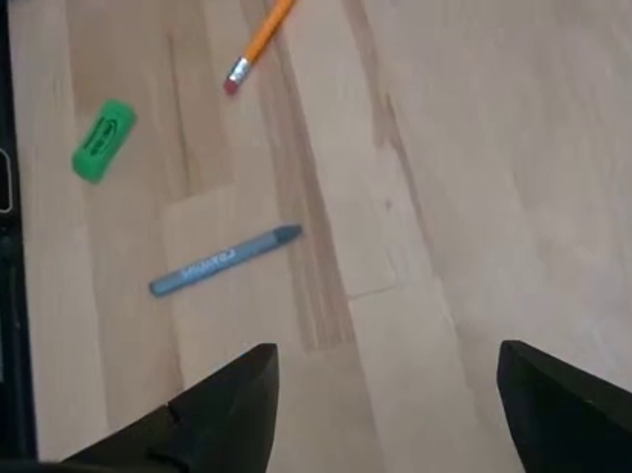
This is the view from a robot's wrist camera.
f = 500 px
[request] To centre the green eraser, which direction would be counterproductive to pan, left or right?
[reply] right
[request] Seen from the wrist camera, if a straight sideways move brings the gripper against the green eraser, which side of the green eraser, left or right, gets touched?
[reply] right
